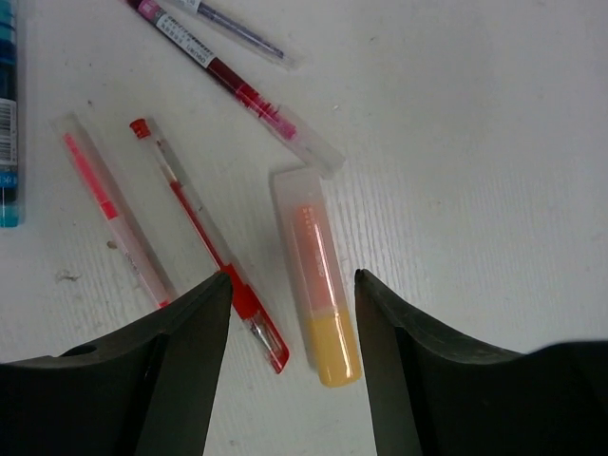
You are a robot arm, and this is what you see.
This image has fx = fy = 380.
Query: Which of the barcode near <7, 106> or the pale orange highlighter near <298, 194> is nearest the gripper's fingertips?
Result: pale orange highlighter
